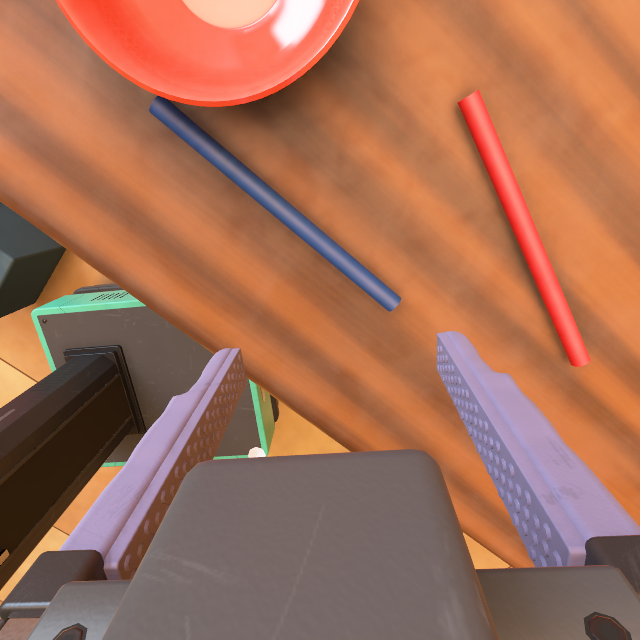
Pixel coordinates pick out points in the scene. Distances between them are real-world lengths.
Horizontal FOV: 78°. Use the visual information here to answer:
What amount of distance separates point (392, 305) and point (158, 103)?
174 mm

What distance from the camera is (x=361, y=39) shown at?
0.210m

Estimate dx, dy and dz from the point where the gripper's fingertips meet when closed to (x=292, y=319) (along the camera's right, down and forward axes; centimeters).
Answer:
(-2.6, -1.7, 9.9)

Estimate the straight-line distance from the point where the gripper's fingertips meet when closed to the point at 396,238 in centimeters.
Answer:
10.9

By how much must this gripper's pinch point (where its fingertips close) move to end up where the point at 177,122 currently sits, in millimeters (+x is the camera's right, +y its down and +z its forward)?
(-86, -125, 50)

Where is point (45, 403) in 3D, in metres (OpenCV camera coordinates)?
(-0.442, 0.135, 0.639)

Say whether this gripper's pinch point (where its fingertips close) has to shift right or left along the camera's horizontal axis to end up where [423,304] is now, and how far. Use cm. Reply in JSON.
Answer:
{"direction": "right", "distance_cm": 6.0}

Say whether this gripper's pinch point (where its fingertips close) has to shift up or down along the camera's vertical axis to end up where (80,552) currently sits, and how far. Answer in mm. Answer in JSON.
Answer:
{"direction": "down", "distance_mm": 27}

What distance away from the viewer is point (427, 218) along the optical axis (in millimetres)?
240

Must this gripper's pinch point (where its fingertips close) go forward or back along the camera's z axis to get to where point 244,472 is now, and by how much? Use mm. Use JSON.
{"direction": "back", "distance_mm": 121}

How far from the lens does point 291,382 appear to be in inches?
11.16

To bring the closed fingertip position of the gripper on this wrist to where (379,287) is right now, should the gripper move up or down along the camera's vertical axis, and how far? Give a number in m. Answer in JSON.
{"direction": "up", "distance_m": 0.036}

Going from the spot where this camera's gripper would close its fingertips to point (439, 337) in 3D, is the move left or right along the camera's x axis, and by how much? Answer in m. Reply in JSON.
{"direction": "right", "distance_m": 0.039}

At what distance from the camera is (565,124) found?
21.9 cm

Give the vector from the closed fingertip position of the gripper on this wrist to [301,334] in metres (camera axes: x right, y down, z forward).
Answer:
(-0.020, -0.006, 0.103)

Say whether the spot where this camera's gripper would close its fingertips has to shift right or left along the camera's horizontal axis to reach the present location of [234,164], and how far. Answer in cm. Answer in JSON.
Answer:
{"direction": "left", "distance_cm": 5.6}

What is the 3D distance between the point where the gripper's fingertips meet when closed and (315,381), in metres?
0.118

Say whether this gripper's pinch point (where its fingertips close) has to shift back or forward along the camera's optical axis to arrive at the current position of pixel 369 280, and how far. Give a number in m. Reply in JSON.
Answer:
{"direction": "forward", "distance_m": 0.076}
